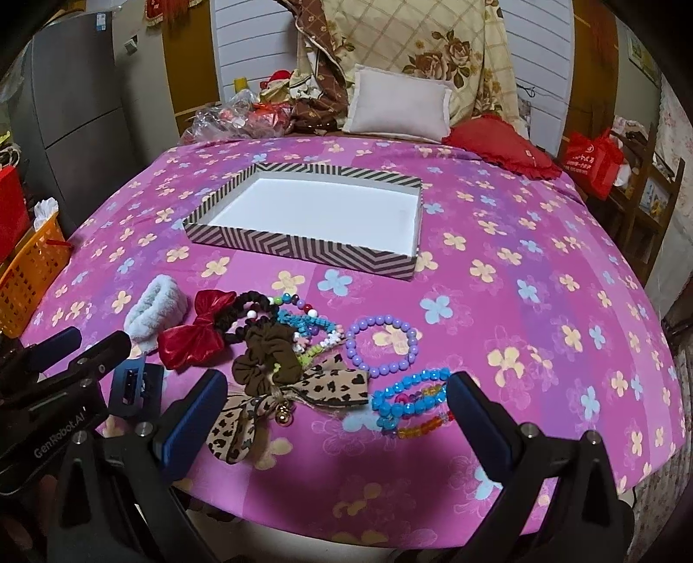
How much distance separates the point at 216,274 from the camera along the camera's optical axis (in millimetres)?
314

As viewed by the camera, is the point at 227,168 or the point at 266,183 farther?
the point at 227,168

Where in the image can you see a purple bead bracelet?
(381, 342)

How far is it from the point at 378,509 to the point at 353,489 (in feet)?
0.083

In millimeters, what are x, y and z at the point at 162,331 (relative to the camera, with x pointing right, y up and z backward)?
(-179, -36, -233)

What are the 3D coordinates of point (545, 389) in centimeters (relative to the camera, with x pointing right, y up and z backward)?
(21.4, -9.4, -19.2)

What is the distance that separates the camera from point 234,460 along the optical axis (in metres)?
0.145

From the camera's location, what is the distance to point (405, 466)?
16.8cm

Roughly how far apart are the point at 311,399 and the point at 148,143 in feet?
6.360

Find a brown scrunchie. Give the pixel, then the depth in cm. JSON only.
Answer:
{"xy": [266, 357], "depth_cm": 20.5}

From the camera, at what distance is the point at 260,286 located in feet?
0.972

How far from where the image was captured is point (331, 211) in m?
0.398

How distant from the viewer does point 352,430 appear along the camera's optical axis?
19.0 cm

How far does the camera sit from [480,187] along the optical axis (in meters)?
0.482

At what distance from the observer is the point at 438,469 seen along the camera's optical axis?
16.3 centimetres

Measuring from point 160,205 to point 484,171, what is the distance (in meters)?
0.795

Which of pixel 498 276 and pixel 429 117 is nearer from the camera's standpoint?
pixel 498 276

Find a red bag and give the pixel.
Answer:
(591, 162)

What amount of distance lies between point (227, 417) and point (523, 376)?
0.272 m

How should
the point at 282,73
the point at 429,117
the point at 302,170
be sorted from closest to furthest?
the point at 302,170, the point at 429,117, the point at 282,73

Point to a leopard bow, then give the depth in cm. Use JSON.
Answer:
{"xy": [303, 389], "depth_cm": 19.3}
